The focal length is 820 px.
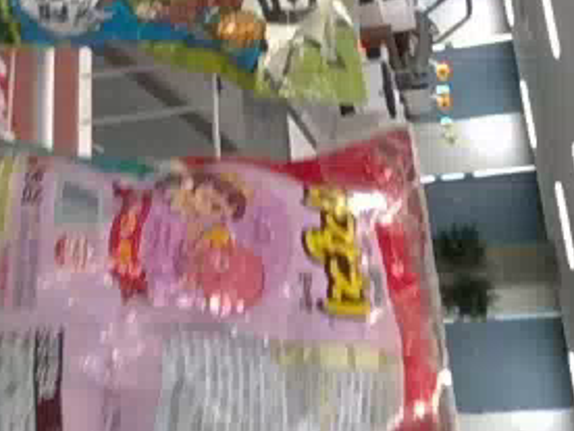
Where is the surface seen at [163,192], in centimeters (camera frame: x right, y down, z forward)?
(-4.9, -0.9, 32.2)

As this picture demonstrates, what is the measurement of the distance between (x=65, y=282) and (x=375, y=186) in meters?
0.146

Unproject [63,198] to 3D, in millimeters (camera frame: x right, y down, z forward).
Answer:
(-84, -6, 305)

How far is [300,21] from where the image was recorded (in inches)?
15.19

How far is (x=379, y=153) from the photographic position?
0.386m

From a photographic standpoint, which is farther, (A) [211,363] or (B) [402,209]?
(B) [402,209]

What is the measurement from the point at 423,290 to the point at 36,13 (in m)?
0.198

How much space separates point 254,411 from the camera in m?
0.306

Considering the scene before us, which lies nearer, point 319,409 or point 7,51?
point 319,409

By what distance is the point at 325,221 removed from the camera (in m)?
0.342

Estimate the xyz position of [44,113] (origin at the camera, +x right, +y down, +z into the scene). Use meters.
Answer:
(-0.129, -0.054, 0.424)

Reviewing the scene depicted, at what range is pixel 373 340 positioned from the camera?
0.334 meters

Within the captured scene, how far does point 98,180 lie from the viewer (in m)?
0.320

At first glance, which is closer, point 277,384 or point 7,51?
point 277,384

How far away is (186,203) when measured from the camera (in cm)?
32.2

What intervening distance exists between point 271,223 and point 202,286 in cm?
4.0

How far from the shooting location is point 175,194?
1.059 ft

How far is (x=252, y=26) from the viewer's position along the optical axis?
0.362m

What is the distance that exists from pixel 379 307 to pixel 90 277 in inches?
4.61

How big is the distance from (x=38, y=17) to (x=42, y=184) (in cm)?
7.0
